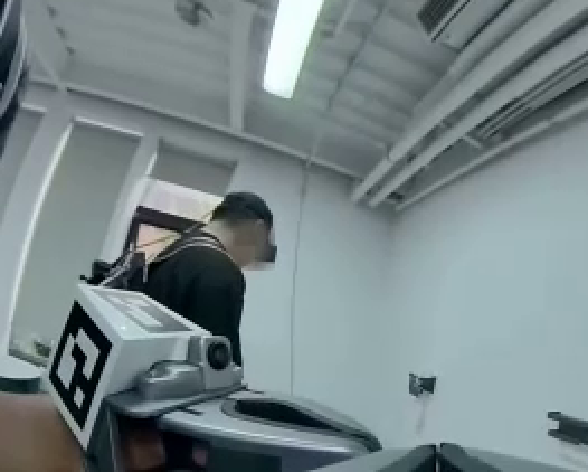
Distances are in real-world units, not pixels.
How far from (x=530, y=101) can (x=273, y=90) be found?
1472 millimetres

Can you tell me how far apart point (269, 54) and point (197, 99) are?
1.239 metres

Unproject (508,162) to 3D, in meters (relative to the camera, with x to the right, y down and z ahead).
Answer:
(1.191, -0.471, 1.674)

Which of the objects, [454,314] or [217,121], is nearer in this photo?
[454,314]

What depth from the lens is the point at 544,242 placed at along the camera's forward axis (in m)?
1.222

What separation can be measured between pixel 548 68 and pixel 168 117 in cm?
296.3

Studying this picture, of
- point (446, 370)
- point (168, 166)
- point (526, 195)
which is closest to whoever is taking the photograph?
point (526, 195)

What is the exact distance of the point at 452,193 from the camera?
222.4 centimetres

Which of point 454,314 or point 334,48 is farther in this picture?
point 334,48

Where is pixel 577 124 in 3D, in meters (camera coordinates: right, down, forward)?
(1.275, -0.599, 1.193)

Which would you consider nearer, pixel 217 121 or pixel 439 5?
pixel 439 5

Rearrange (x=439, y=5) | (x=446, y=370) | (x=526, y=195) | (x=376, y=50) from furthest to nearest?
(x=376, y=50)
(x=446, y=370)
(x=526, y=195)
(x=439, y=5)

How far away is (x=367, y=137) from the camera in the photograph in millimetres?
2730

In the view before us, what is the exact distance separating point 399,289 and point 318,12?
2.027 metres

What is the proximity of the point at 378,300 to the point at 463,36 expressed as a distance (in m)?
2.212

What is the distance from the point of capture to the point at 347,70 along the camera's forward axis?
212.4 centimetres

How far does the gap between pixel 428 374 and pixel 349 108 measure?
1.967 metres

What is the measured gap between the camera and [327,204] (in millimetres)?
3114

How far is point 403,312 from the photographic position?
96.43 inches

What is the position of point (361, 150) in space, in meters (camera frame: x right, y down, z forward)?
(0.553, -0.757, 2.973)

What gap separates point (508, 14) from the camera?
3.499ft

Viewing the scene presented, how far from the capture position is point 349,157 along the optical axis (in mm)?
2993

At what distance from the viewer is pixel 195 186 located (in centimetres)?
314.2
